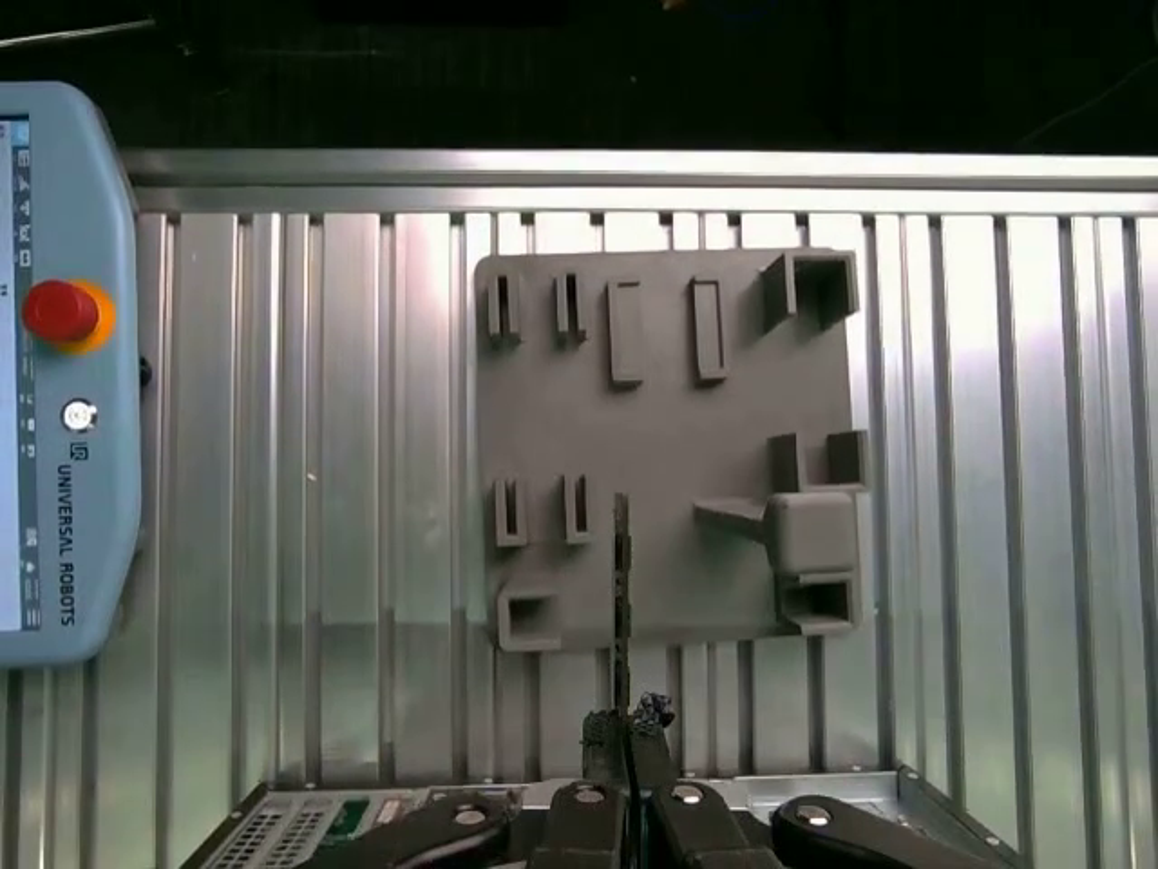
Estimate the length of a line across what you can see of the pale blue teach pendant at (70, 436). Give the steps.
Real span ≈ 29.1 cm
Edge pixels: (70, 87), (70, 661)
Apparent span = 661 − 87 = 574 px
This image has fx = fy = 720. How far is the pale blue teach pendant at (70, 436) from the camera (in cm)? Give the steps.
Distance from the camera = focal length × real span / apparent span = 720 × 29.1 / 574 = 36.5 cm
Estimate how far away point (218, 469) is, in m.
0.39
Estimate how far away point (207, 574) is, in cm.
38.7
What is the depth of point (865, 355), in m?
0.41
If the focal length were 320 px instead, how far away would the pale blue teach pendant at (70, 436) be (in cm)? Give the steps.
Distance from the camera = focal length × real span / apparent span = 320 × 29.1 / 574 = 16.2 cm
